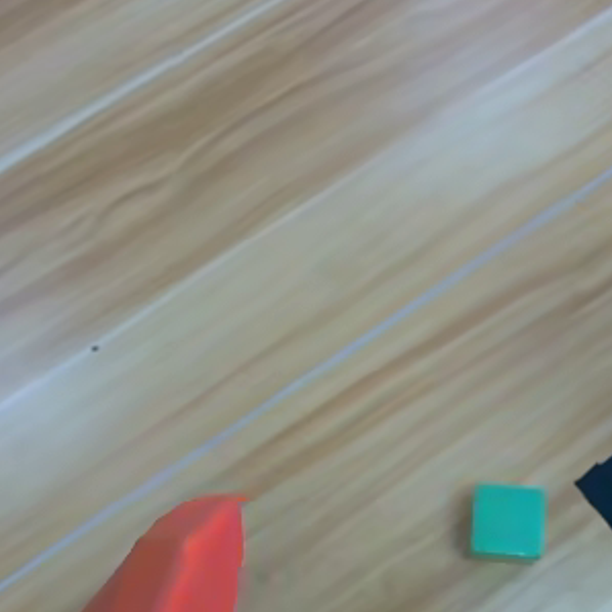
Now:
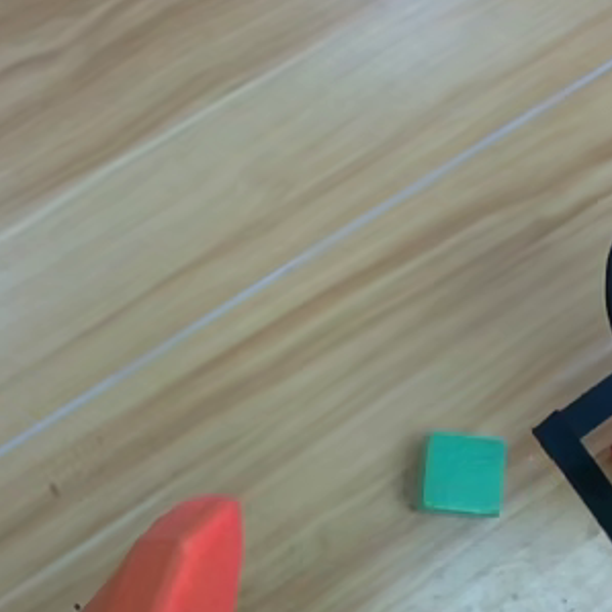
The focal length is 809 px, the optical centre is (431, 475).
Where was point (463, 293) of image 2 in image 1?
[508, 362]
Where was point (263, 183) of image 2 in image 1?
[330, 276]
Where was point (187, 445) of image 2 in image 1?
[266, 503]
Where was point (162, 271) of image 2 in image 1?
[246, 354]
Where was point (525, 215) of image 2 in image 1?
[562, 291]
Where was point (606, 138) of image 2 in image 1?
out of view
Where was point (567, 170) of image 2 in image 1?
[600, 249]
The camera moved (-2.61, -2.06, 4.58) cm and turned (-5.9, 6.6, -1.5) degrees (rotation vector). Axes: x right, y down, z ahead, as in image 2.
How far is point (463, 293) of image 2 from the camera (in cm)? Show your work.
Match in image 1: (508, 362)
Lens distortion: small
Corrected for the turn = (508, 362) rotated by (5.9, -6.6, 1.5) degrees = (419, 277)
Disparity in x = 419 − 463 = -44 px
Pixels from centre = 419 − 431 = -12 px
Depth = (focal length × move right − pixels from centre × move ahead) ÷ disparity = (809 × (-2.61) − (-12) × 4.58) ÷ (-44) = (-2111.49 − (-54.96)) ÷ (-44) = -2056.53 ÷ (-44) = 46.7 cm
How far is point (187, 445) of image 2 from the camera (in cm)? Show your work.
Match in image 1: (266, 503)
Lens distortion: small
Corrected for the turn = (266, 503) rotated by (5.9, -6.6, 1.5) degrees = (166, 413)
Disparity in y = 413 − 445 = -32 px
Pixels from centre = 413 − 475 = -62 px
Depth = (focal length × move down − pixels from centre × move ahead) ÷ disparity = (809 × (-2.06) − (-62) × 4.58) ÷ (-32) = (-1666.54 − (-283.96)) ÷ (-32) = -1382.58 ÷ (-32) = 43.2 cm
